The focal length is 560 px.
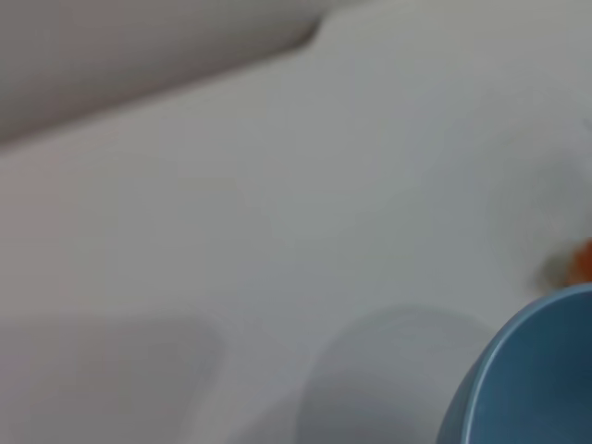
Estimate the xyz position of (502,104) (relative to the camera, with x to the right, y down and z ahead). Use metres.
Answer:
(0.160, -0.090, 0.426)

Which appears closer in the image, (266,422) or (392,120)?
(266,422)

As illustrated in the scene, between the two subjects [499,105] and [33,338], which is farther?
[499,105]

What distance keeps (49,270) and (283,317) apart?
0.381 feet

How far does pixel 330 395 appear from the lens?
0.270 meters

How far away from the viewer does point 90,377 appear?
24.9 cm

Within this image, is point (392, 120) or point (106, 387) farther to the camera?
point (392, 120)

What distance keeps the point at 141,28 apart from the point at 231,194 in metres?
0.101

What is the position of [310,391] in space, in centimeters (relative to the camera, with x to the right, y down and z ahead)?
(1.0, 8.0, 26.9)

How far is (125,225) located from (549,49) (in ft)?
1.278

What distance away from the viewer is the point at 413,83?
0.416 m

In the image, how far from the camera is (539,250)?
1.157ft

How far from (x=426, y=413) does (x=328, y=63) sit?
0.249m

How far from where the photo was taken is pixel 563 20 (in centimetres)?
51.6

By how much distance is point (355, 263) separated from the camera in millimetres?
316

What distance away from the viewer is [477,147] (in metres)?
0.393

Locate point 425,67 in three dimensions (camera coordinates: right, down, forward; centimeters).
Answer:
(10.3, -12.0, 43.0)

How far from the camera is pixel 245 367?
10.58 inches

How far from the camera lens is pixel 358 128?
0.377 meters

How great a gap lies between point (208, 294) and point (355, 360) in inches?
3.19

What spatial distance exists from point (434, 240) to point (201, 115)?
0.533 ft
